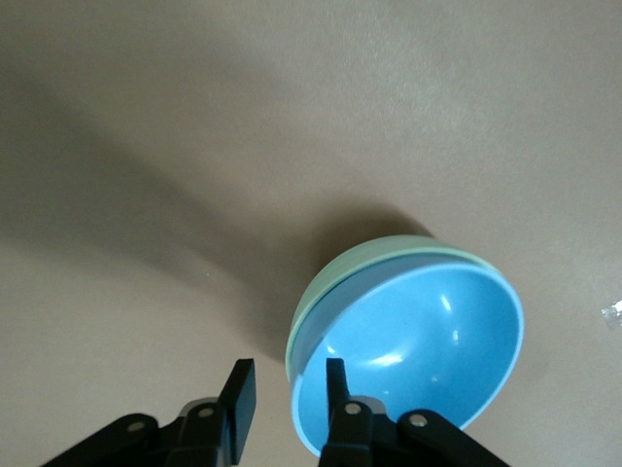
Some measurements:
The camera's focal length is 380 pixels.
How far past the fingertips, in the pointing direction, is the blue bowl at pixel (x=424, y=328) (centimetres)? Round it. Around 9 cm forward.
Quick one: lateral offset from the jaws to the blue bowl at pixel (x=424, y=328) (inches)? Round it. About 3 in right.
